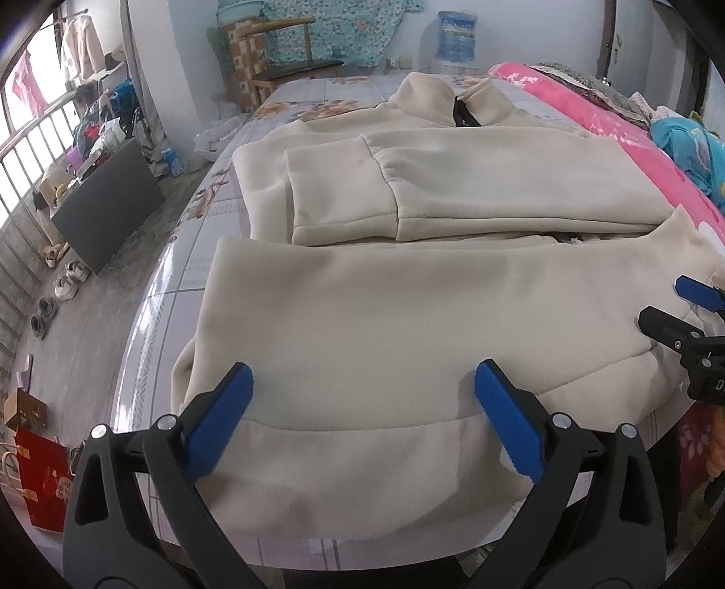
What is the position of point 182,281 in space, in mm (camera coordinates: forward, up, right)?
(165, 6, -127)

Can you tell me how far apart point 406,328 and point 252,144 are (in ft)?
0.753

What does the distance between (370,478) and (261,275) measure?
0.105 m

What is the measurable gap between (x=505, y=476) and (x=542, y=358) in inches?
2.32

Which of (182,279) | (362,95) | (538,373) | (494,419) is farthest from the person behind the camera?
(362,95)

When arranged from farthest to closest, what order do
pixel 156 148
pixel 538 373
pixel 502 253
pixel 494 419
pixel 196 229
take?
pixel 156 148 > pixel 196 229 > pixel 502 253 > pixel 538 373 > pixel 494 419

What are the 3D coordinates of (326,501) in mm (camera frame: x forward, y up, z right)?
(82, -81, -14)

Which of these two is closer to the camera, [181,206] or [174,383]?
[174,383]

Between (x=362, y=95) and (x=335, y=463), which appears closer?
(x=335, y=463)

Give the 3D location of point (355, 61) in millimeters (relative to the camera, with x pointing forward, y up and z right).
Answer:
(1398, 1518, -57)

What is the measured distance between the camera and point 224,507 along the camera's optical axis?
7.8cm

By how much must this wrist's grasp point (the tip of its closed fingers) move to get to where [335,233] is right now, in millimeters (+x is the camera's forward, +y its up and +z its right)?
(27, 67, -16)

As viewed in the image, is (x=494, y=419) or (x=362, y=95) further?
(x=362, y=95)

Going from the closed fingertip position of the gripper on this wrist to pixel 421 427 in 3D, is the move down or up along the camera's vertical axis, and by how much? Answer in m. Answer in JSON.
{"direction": "down", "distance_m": 0.021}

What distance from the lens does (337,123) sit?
0.270 metres

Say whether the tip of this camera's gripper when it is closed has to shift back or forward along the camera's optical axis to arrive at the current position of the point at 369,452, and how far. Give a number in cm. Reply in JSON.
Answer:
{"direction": "back", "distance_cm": 3.5}

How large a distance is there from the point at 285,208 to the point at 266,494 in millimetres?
163

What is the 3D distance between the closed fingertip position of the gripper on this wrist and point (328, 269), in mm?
48

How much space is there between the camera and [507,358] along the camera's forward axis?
114 millimetres

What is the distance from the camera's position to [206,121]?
1235mm

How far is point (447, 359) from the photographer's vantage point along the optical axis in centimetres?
11.7

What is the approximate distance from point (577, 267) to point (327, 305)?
0.152m

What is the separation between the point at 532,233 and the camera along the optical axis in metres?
0.159

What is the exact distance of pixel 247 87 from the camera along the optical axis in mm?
1311

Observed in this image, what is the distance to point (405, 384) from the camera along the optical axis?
11.2 centimetres

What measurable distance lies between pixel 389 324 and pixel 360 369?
0.026 metres

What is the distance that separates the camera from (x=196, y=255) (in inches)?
7.04
